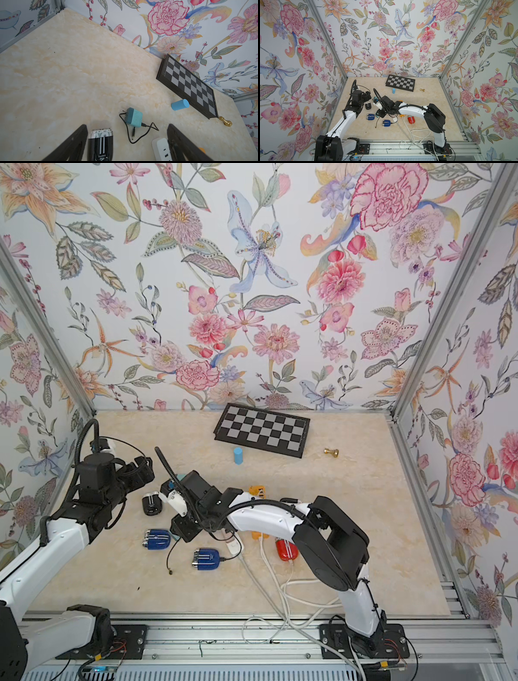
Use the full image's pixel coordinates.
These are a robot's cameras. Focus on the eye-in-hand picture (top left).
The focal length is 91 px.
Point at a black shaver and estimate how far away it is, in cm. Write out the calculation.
Position in the image: (99, 145)
Edge pixels: (88, 144), (113, 144)
Span in the image = 113 - 88 = 25 px
True span ≈ 5.3 cm
Distance = focal length * true span / span in the image = 91 * 5.3 / 25 = 19.3 cm
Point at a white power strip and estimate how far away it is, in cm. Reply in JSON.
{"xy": [160, 147], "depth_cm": 25.3}
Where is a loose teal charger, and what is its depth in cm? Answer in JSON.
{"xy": [134, 117], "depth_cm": 25.6}
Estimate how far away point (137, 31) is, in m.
0.434
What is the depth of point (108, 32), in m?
0.420
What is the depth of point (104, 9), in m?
0.391
